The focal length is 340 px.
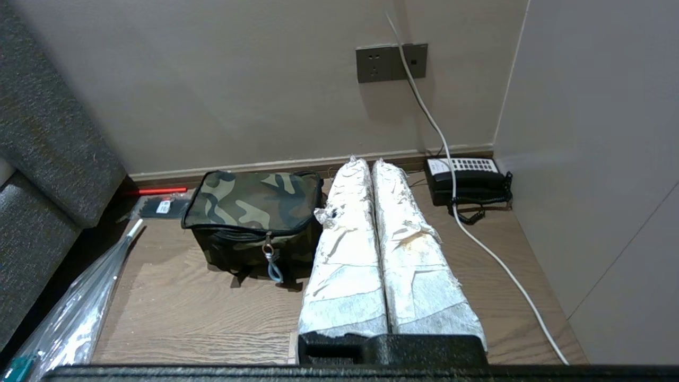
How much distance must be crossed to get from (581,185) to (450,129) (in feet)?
1.360

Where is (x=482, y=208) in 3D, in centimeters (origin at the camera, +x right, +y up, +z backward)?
(39.6, -3.8, -95.6)

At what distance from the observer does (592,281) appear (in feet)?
2.087

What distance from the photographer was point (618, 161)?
0.556 metres

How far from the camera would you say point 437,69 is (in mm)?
874

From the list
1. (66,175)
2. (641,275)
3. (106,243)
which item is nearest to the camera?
(641,275)

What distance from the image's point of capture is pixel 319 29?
80.0 cm

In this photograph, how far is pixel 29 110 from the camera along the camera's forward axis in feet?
2.457

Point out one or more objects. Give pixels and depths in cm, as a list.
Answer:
- bag [252,209]: 80.3 cm

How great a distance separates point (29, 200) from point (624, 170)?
1.180 meters

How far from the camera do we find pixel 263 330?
77.6cm

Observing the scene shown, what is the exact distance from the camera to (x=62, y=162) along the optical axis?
0.823m

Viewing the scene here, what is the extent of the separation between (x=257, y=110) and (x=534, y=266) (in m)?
0.815

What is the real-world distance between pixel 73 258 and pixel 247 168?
0.551 m

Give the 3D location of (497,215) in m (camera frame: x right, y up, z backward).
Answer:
(0.431, -0.057, -0.938)

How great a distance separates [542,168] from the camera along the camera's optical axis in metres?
0.782

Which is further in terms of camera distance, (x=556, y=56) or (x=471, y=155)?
(x=471, y=155)

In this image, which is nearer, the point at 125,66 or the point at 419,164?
the point at 125,66
